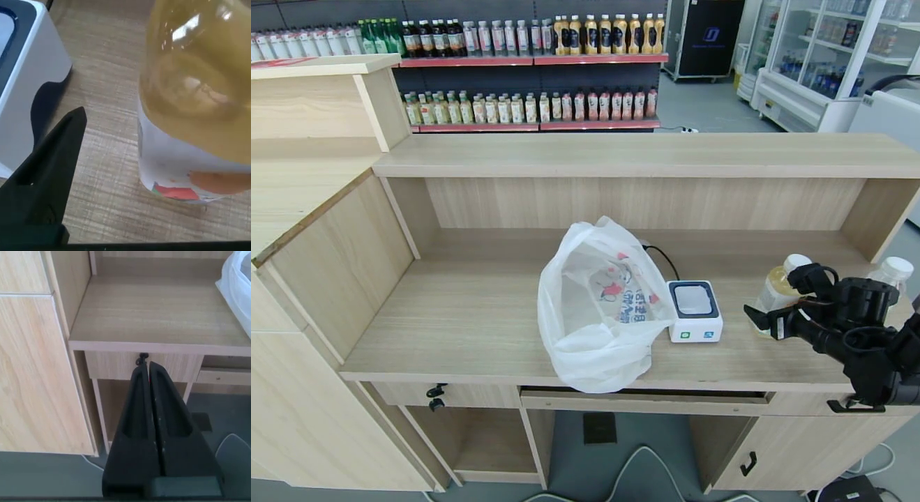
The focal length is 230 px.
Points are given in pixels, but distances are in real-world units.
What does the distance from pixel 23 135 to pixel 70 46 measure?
105 millimetres

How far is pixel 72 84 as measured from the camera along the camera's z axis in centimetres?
21.2

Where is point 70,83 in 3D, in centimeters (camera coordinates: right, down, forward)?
(-4.9, -3.8, 21.3)

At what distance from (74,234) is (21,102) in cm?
9.9

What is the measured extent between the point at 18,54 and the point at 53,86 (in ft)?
0.132

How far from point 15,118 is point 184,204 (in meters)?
0.133

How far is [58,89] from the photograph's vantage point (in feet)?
0.657

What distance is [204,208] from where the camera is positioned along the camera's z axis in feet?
0.546

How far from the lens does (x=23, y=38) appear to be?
16.0cm

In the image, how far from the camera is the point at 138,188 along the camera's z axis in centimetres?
17.4

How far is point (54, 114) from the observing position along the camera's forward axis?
202 millimetres

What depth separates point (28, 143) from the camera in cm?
17.5

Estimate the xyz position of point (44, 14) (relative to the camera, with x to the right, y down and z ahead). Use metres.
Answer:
(-0.056, -0.078, 0.167)

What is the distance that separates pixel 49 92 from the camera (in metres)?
0.190

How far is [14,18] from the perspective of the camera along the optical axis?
6.55 inches

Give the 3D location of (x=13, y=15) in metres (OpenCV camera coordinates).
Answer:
(-0.076, -0.076, 0.167)

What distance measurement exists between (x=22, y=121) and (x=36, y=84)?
29mm
